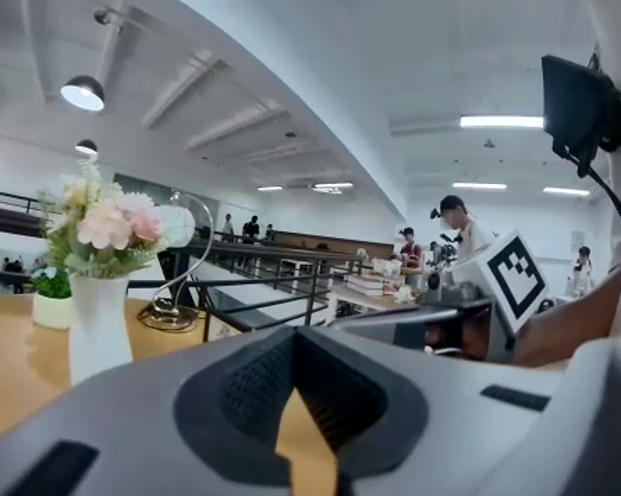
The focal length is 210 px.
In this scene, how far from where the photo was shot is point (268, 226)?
610.8 centimetres

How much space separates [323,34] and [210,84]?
2.348 m

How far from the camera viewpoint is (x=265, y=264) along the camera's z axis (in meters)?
4.122

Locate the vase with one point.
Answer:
[98, 328]

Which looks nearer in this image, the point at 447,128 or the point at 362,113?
the point at 362,113

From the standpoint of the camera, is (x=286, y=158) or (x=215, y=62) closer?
(x=215, y=62)

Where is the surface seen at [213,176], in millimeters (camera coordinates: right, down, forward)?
(-2928, -2160, 5735)

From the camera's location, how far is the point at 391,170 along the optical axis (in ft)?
12.004

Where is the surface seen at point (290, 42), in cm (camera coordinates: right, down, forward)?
(-11.5, -151.2, 113.4)

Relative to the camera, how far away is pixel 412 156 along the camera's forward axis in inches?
163.85

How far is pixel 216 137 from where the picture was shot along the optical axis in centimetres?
418.6

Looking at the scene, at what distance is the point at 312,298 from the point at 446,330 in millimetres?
1741

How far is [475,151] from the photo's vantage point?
342.2cm

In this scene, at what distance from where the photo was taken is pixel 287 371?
0.316ft

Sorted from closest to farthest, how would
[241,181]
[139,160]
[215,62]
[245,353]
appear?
1. [245,353]
2. [215,62]
3. [139,160]
4. [241,181]

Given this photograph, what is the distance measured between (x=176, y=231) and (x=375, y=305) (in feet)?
3.803

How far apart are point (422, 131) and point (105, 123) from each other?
6.825m

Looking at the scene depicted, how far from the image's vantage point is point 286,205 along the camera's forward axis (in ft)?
20.153
